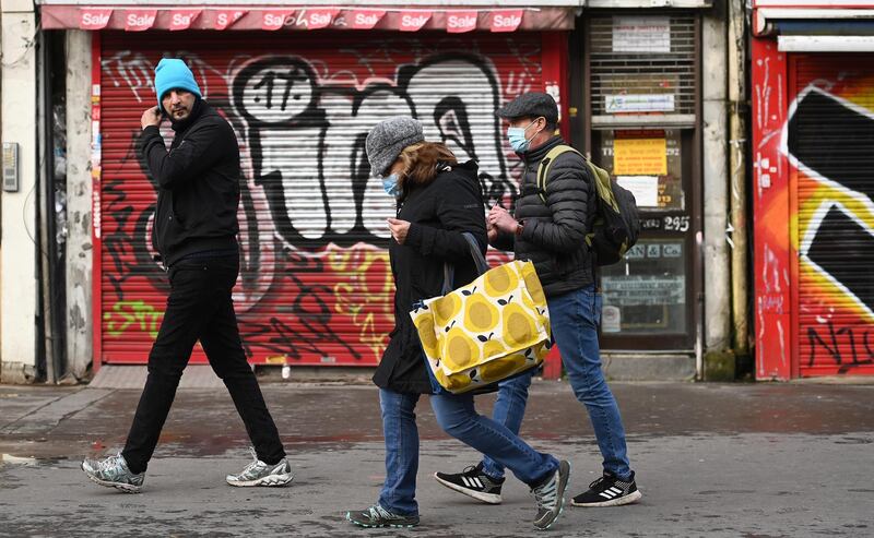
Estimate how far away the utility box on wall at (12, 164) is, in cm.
1076.6
